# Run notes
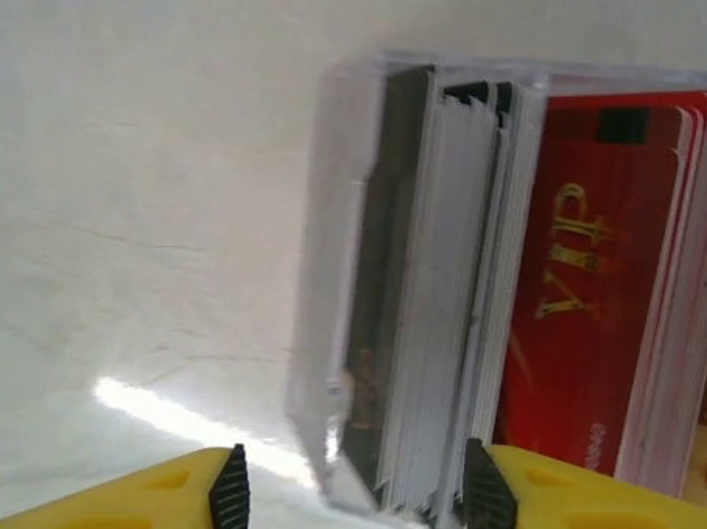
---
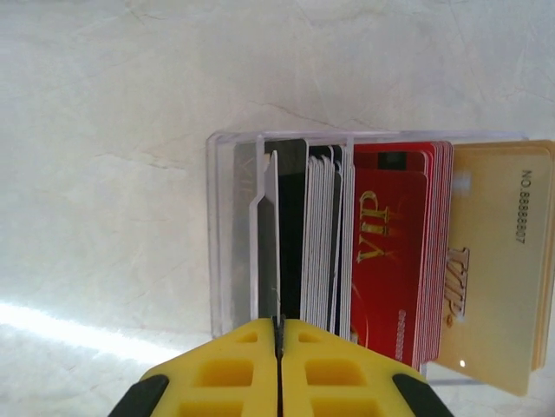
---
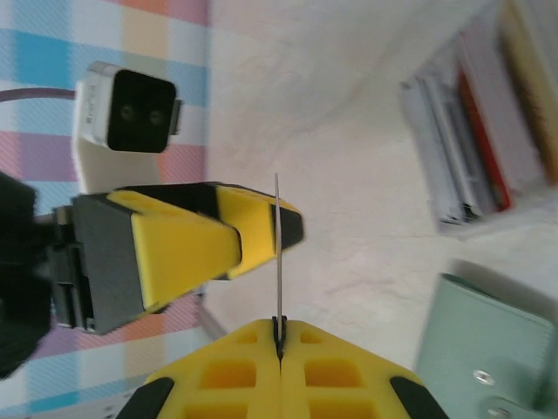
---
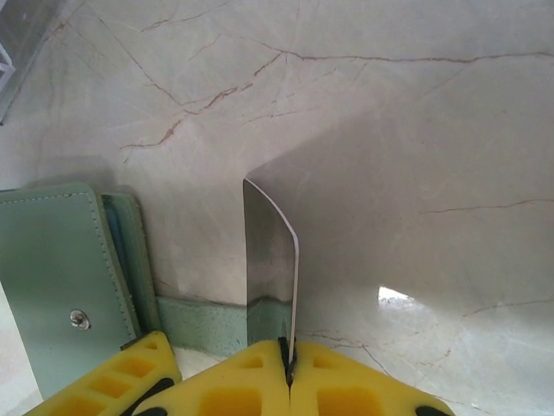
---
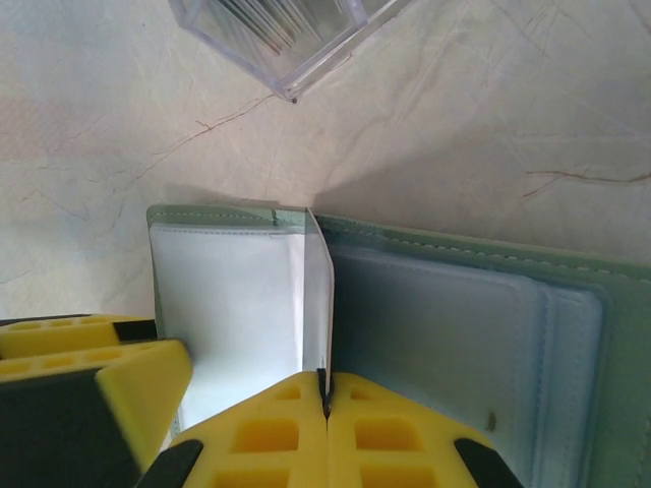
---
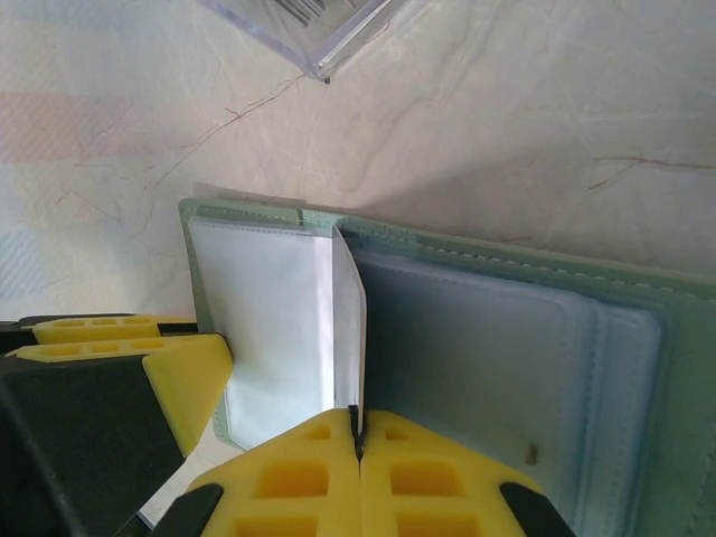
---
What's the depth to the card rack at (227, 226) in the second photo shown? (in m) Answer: 0.172 metres
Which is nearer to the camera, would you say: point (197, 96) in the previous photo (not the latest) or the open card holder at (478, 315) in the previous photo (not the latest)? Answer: the open card holder at (478, 315) in the previous photo (not the latest)
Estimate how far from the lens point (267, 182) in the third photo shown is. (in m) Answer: 0.497 metres
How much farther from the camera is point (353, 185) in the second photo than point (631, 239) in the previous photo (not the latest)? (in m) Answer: 0.046 metres
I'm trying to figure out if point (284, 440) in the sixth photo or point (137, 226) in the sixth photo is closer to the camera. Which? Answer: point (284, 440) in the sixth photo
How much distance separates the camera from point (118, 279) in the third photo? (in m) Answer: 0.131 metres
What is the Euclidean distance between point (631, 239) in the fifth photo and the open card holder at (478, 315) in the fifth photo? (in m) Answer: 0.033 metres
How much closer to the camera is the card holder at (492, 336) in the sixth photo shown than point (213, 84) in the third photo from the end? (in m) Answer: 0.020 metres
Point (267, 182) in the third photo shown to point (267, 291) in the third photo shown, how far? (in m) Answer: 0.162 metres
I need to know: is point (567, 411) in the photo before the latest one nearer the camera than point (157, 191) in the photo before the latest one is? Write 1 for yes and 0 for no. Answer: 1
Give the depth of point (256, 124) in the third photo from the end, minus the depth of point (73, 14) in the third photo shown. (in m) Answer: -0.524 metres
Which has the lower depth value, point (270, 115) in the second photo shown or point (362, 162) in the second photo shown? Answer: point (362, 162) in the second photo shown
